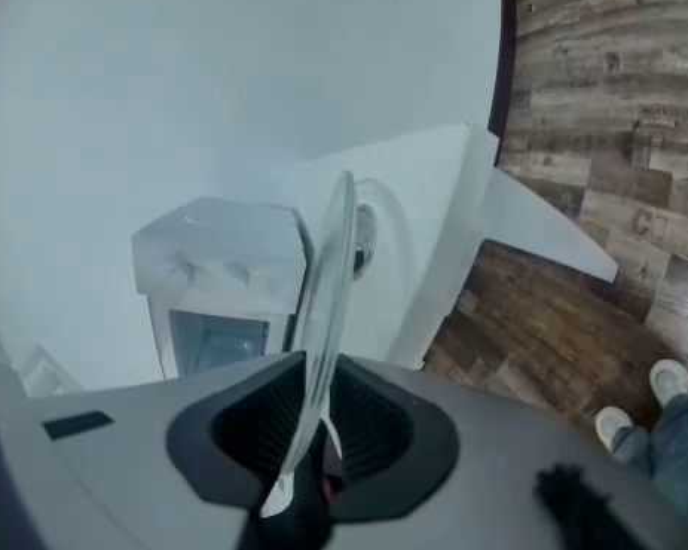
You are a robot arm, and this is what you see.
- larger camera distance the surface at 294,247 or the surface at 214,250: The surface at 294,247.
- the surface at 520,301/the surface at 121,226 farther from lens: The surface at 520,301.
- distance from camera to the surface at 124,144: 0.399 m.
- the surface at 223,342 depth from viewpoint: 0.635 m.
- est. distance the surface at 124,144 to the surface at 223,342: 0.675 m.
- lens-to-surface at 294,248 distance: 0.331 m.
